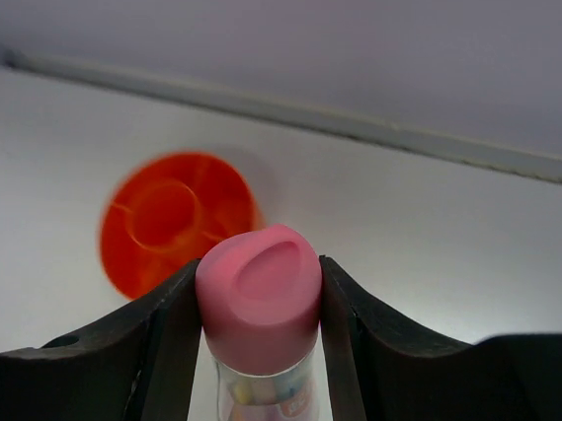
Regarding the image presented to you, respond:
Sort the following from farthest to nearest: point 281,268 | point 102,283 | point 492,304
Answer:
1. point 102,283
2. point 492,304
3. point 281,268

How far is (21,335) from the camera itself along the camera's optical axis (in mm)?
413

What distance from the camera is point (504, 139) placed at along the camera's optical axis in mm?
424

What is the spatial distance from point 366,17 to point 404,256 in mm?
229

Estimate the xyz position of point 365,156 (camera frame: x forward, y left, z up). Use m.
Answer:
(0.450, -0.097, 0.062)

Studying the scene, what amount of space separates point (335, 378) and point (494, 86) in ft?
1.177

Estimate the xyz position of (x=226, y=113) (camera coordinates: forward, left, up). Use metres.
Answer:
(0.503, 0.070, 0.124)

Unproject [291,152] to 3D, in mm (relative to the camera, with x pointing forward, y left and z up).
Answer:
(462, -13, 68)

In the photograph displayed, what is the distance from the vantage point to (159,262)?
0.347 meters

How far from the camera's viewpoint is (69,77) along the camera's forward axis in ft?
1.849

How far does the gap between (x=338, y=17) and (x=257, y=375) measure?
325 millimetres

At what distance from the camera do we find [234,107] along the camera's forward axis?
511 mm

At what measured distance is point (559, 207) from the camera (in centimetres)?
40.0

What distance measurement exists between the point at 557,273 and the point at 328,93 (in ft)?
0.985

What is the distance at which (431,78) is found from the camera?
0.383 metres

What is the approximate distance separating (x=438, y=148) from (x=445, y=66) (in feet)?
0.353

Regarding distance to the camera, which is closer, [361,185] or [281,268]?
[281,268]

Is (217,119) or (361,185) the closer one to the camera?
(361,185)

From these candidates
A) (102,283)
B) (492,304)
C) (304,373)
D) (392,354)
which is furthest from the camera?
(102,283)

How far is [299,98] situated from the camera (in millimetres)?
480

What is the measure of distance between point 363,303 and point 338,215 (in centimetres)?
33.0

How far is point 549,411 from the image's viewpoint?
3.0 centimetres

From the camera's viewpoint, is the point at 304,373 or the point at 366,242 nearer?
the point at 304,373
